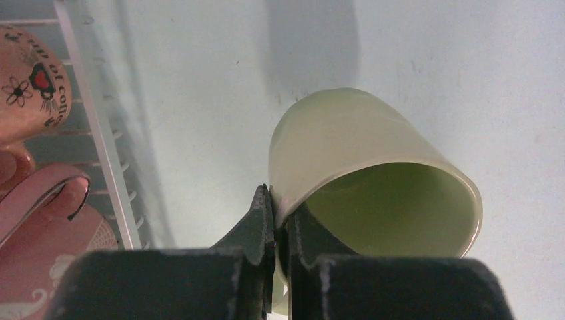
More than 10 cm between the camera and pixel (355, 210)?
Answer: Yes.
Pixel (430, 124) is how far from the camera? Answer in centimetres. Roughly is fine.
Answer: 23 cm.
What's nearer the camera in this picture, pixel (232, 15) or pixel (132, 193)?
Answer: Pixel (232, 15).
